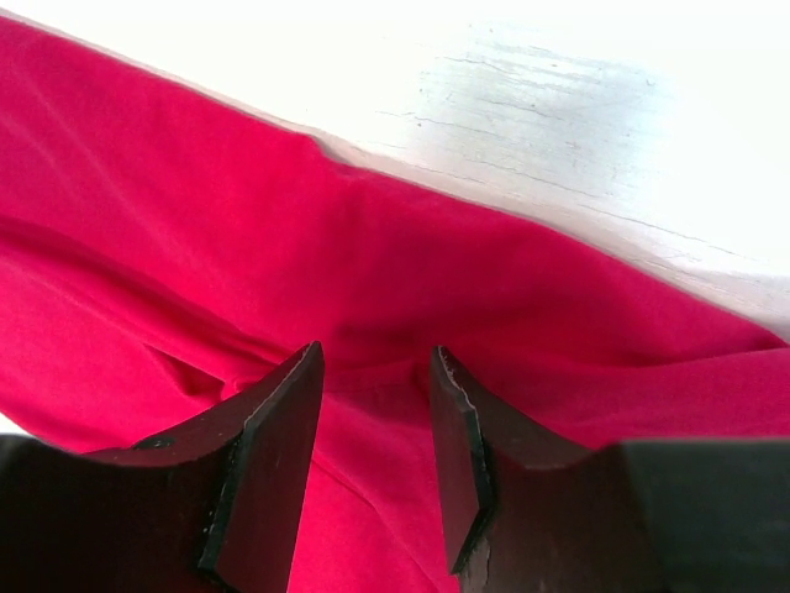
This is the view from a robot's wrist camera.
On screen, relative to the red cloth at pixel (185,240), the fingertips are lower.
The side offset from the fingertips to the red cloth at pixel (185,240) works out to 3 in to the left.
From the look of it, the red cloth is 7 in from the camera.
